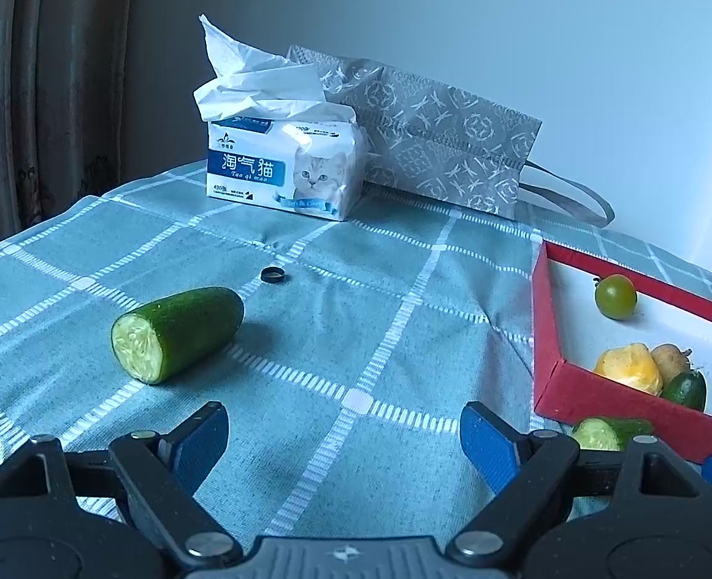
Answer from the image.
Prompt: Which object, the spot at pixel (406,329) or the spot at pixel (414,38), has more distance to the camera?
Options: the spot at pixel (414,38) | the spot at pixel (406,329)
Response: the spot at pixel (414,38)

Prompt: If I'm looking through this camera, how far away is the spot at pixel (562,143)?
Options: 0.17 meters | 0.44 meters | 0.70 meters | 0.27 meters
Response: 0.70 meters

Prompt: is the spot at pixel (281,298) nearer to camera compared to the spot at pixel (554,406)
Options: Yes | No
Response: No

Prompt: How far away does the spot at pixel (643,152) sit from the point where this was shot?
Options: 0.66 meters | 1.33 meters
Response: 0.66 meters

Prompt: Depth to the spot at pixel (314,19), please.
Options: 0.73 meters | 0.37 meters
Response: 0.73 meters

